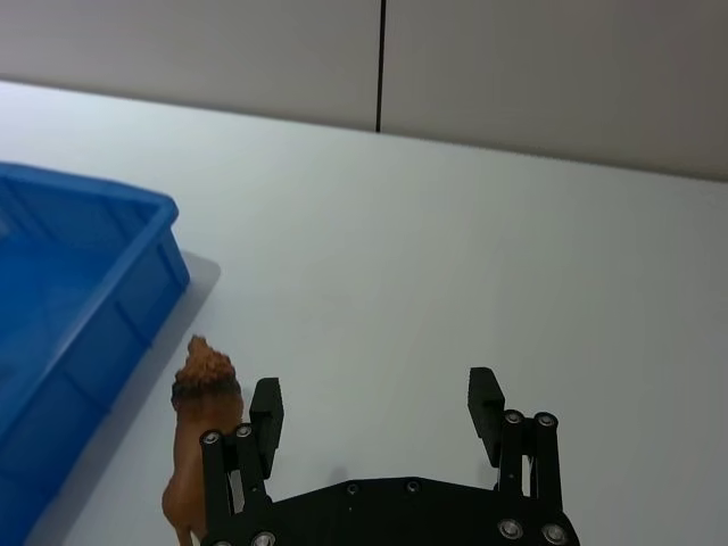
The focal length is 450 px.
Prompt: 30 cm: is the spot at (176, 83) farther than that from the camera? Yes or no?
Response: Yes.

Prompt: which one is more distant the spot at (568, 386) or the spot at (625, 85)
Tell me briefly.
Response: The spot at (625, 85).

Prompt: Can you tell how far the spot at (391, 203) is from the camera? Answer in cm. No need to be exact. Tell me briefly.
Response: Looks like 39 cm.

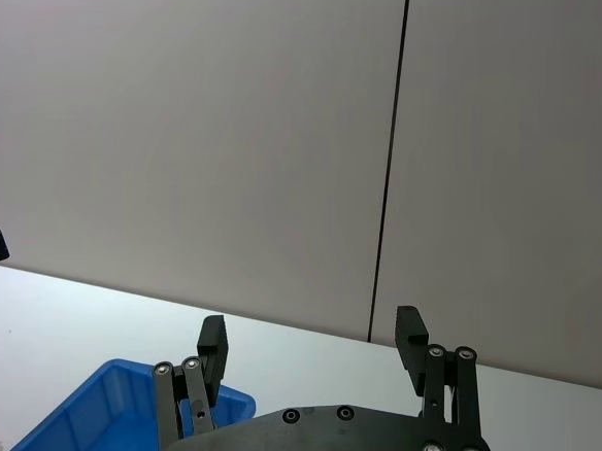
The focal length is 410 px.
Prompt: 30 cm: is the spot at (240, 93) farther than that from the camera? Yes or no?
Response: Yes.

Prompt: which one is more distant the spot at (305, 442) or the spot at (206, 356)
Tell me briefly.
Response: The spot at (206, 356).

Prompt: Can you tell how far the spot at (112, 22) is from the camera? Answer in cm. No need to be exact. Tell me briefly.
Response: Looks like 52 cm.

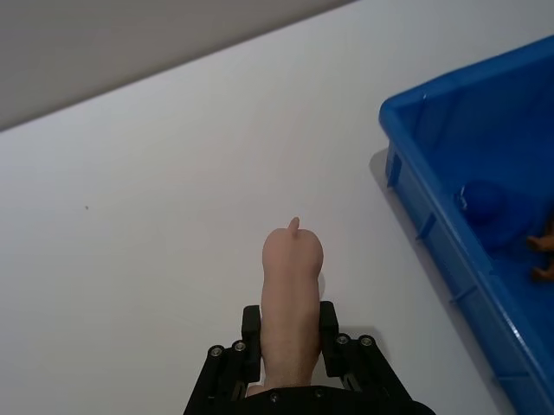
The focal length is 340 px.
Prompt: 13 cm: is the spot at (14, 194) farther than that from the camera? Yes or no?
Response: Yes.

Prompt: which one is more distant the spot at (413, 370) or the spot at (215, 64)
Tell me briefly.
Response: The spot at (215, 64).

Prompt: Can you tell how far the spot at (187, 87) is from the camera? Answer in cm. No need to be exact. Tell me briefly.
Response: Looks like 33 cm.

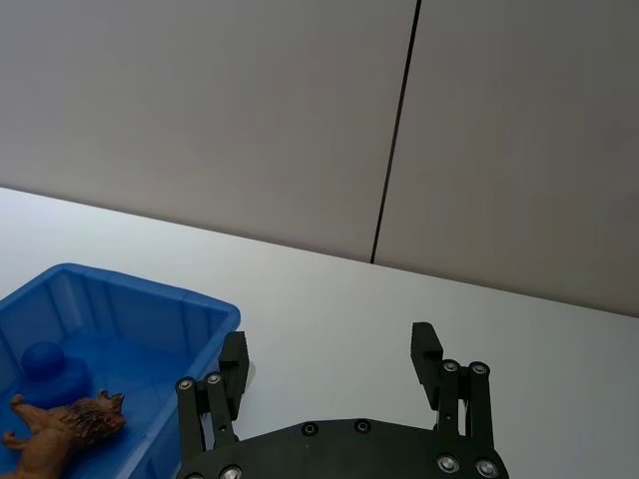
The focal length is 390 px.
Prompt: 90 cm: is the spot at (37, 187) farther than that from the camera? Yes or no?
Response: No.

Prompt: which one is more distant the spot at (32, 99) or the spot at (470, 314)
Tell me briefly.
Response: The spot at (32, 99).

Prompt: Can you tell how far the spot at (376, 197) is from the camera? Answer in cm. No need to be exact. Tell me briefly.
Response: Looks like 48 cm.

